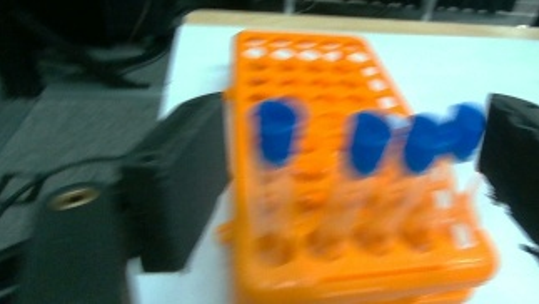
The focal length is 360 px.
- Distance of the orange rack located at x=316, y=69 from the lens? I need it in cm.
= 29.4
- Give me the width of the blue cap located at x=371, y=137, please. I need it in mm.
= 11
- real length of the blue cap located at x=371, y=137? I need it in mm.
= 22
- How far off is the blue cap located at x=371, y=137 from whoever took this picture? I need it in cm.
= 11.9
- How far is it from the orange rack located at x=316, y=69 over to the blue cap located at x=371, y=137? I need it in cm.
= 18.1
